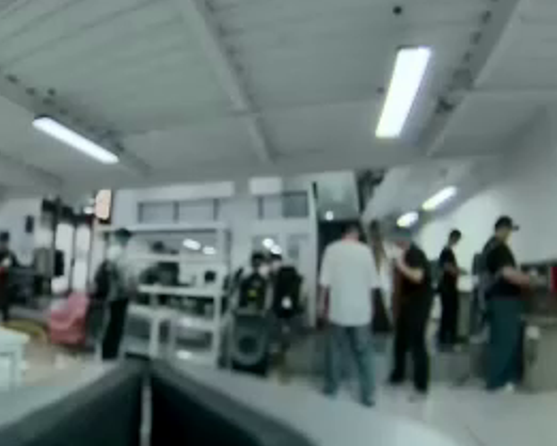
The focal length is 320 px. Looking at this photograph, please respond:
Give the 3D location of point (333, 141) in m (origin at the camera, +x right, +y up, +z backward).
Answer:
(0.733, 1.020, -4.254)

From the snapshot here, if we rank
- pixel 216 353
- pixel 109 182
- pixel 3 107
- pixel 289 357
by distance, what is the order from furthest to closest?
1. pixel 109 182
2. pixel 289 357
3. pixel 216 353
4. pixel 3 107

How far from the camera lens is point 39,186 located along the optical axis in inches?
178.91

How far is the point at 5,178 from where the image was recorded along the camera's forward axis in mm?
3835

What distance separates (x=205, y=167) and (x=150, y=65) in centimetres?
244.3

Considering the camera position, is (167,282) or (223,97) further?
(167,282)

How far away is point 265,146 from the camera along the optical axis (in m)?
3.91

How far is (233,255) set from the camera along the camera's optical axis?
4405mm

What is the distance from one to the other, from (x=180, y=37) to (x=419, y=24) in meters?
1.76

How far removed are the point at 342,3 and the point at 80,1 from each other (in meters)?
1.75

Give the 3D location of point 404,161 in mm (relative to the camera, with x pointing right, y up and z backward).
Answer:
(1649, 768, -4336)

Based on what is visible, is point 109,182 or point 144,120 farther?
point 109,182

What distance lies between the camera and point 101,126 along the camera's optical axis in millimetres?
3276

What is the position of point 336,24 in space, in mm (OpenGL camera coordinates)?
(492, 1382, -2182)

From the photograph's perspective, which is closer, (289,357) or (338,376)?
(338,376)

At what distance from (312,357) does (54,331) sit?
11.240ft

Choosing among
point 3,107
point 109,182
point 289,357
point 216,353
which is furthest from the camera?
point 109,182

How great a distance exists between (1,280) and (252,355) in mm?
2840

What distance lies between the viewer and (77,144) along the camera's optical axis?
278.2 centimetres

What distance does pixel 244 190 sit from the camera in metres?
4.60

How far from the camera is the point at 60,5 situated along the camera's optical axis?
4.938 feet

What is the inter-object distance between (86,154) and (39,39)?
2.60 m

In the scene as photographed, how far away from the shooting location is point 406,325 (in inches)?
144.90
